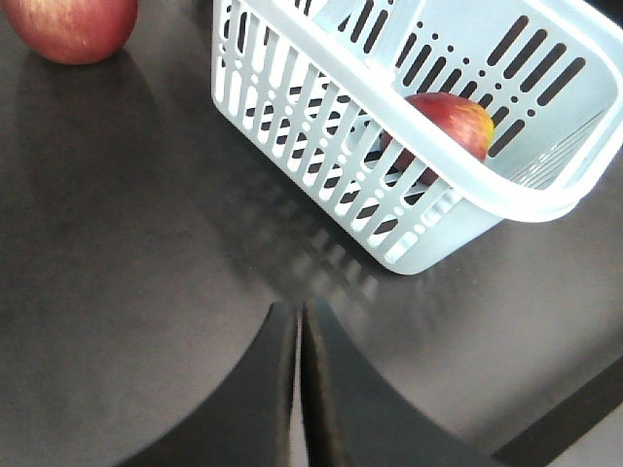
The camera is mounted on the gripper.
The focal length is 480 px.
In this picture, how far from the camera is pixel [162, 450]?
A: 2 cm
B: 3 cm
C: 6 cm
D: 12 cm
C
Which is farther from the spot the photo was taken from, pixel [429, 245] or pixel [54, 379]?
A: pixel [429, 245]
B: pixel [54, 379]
A
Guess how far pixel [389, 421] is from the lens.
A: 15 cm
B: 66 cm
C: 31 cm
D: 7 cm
D
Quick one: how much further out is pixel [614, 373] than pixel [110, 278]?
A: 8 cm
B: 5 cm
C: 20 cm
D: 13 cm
B
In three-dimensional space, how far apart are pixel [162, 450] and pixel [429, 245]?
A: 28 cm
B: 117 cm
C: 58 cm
A
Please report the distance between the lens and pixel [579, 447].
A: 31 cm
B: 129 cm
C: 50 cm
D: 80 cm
A
